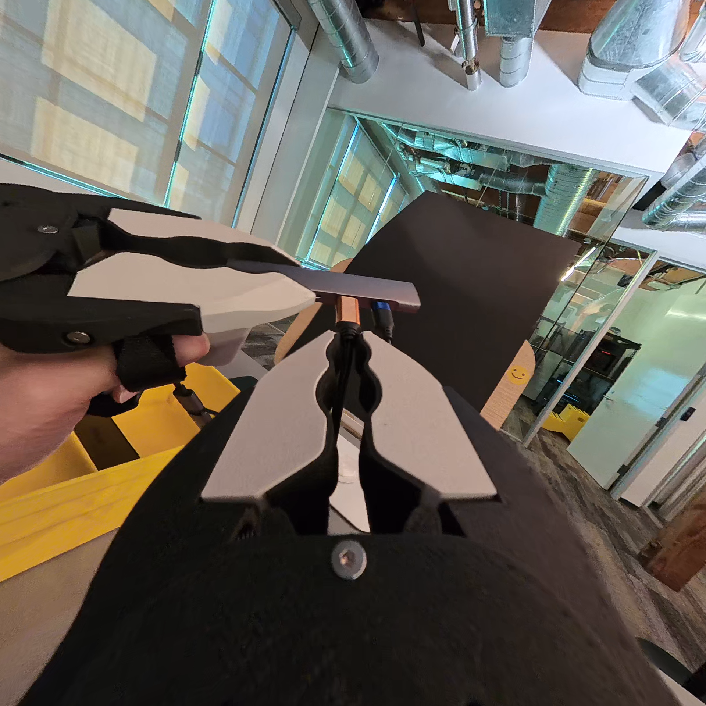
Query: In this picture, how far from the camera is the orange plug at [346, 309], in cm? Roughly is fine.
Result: 15 centimeters.
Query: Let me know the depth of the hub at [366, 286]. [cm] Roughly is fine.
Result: 16 centimeters.
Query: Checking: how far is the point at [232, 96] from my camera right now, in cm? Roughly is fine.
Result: 268 centimeters.
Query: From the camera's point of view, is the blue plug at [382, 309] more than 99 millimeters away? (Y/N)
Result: Y.
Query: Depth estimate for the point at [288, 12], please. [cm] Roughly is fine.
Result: 263 centimeters.
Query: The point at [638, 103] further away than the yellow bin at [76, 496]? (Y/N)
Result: Y.
